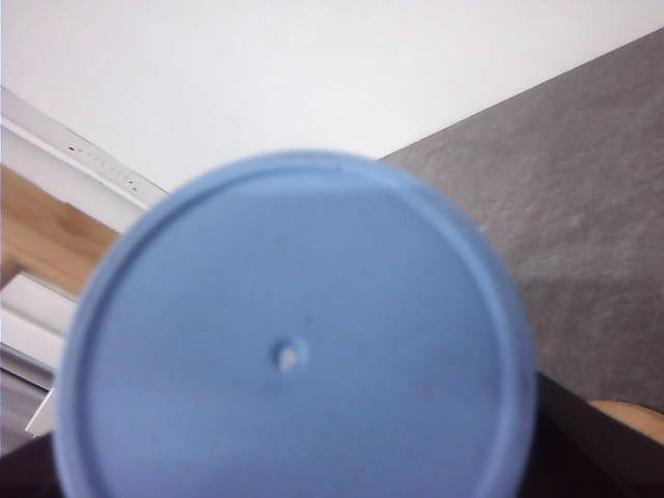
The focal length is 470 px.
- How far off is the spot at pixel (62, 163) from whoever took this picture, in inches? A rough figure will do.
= 73
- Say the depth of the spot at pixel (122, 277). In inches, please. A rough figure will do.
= 3
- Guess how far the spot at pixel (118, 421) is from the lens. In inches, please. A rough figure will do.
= 3
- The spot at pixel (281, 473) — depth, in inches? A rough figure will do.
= 3
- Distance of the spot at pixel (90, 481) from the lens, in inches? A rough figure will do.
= 3
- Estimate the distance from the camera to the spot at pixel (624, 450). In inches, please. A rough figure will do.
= 3
